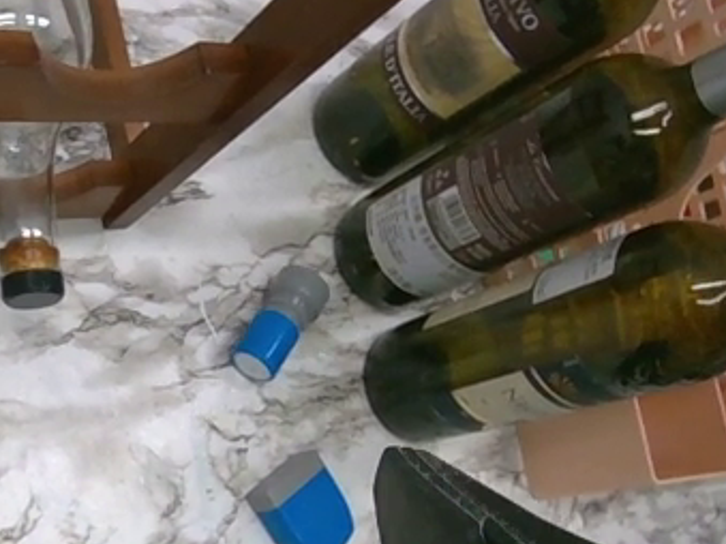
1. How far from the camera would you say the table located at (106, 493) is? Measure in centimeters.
Approximately 43.9 cm
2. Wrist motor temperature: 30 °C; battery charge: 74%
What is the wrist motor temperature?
The wrist motor temperature is 30 °C.
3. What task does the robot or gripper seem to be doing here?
It seems to be reaching toward small objects on a surface, though the exact task isn't clear.
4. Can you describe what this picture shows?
A marble-patterned surface holds three wine bottles lying on their sides, two small blue-and-grey objects, a brown wooden rack with clear glass in it, and peach-coloured containers, with a dark gripper finger at the bottom edge.
